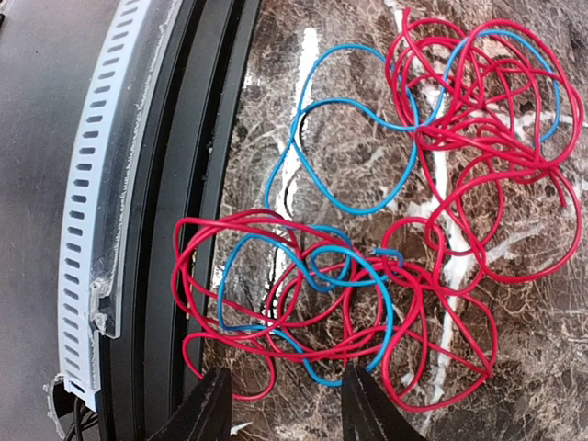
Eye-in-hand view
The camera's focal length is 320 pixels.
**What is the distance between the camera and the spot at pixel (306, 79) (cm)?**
That's 14.0cm.

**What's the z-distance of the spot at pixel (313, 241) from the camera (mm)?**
It's roughly 135mm from the lens.

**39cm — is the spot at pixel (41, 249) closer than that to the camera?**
yes

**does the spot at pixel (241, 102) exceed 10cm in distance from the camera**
yes

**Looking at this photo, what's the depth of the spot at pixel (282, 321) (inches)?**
Close to 5.2in.

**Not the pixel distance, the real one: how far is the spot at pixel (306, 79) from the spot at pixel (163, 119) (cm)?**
roughly 8.3cm

